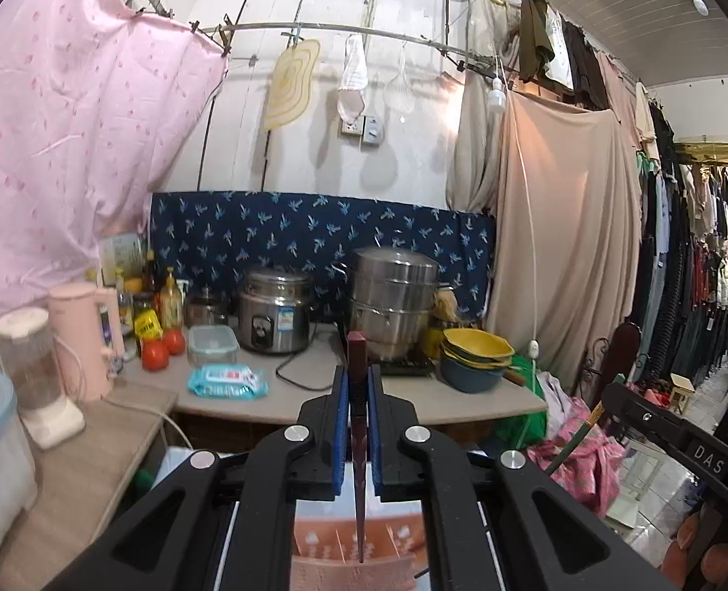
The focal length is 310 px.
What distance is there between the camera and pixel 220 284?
1.150 m

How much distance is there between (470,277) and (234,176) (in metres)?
1.053

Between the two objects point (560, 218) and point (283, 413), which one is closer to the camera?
point (283, 413)

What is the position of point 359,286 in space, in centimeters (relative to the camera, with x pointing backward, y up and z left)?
(-89.9, 2.6, 1.3)

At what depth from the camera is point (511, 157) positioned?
1.066m

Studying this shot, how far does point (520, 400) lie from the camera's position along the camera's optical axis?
845 mm

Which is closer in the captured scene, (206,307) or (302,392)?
(302,392)

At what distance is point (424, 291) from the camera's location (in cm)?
89.2

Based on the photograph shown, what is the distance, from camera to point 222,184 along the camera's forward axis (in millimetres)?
1122

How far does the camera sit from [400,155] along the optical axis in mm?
1239

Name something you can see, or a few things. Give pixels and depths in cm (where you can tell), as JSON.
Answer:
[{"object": "pink utensil holder", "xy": [352, 563]}, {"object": "steel steamer pot", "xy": [394, 303], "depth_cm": 87.2}, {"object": "rice cooker", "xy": [277, 319], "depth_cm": 89.6}, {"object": "dark red chopstick", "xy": [357, 418]}, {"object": "table", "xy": [450, 403], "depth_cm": 80.4}]

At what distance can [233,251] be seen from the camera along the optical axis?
1.111 m

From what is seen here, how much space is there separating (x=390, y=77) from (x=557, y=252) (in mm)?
1075

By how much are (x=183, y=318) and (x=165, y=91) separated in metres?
0.834

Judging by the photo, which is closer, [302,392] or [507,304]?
[302,392]

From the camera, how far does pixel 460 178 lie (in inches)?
48.78

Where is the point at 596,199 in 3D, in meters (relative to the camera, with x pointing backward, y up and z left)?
(-1.021, 0.419, -1.024)

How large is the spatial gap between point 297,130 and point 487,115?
823 millimetres
